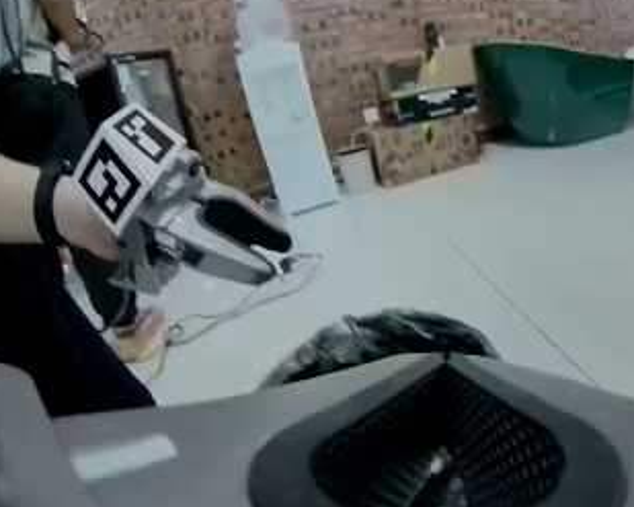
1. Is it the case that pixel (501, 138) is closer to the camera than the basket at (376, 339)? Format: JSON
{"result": false}
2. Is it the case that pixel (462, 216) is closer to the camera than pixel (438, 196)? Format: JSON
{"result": true}
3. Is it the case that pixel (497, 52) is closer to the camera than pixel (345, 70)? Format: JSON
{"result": true}
